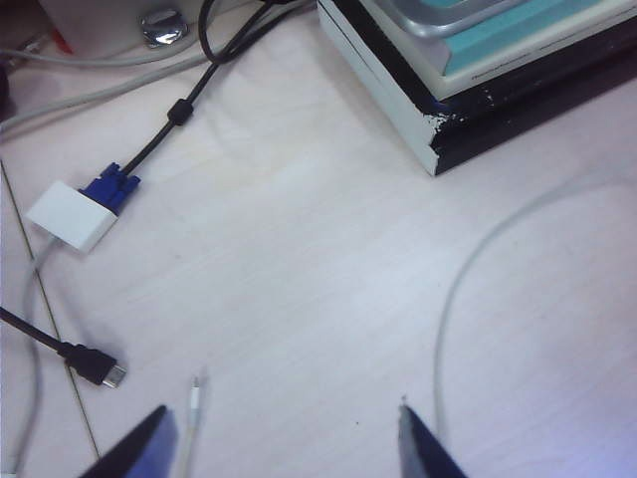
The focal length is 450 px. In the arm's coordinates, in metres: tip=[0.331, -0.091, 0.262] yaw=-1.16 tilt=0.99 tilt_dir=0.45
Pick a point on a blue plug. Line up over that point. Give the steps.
Blue plug: at (111, 188)
Going straight down, the gripper lands at: (331, 461)
Gap right in the picture ≈ -0.181 m
Gap up in the picture ≈ 0.198 m
Picture right, in the arm's axes = (cos(yaw), sin(yaw)) = (cos(-1.16), sin(-1.16)) = (0.399, -0.917)
Picture up, in the arm's axes = (-sin(yaw), cos(yaw)) = (0.917, 0.399)
Move = gap right * picture right + gap up * picture up = -0.181 * (0.399, -0.917) + 0.198 * (0.917, 0.399) = (0.109, 0.245) m
Target = tip + move = (0.331, -0.091) + (0.109, 0.245) = (0.440, 0.154) m
Distance to move = sqrt(0.109^2 + 0.245^2) = 0.268 m
Lined up before moving (within 0.02 m)? 0.268 >= 0.02, so no
